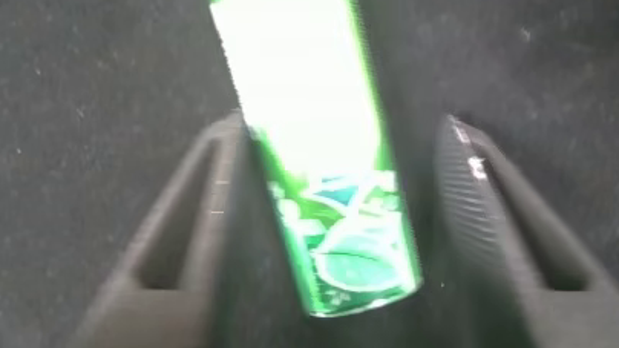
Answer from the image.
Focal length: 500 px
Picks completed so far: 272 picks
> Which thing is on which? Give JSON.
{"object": "green and white pack", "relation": "on", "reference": "dark surface"}
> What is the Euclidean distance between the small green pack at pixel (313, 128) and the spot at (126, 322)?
Approx. 5.4cm
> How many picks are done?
272 picks
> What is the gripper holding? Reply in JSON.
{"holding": null}
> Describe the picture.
A shiny green and white pack lies on a dark speckled surface between two open gripper fingers.
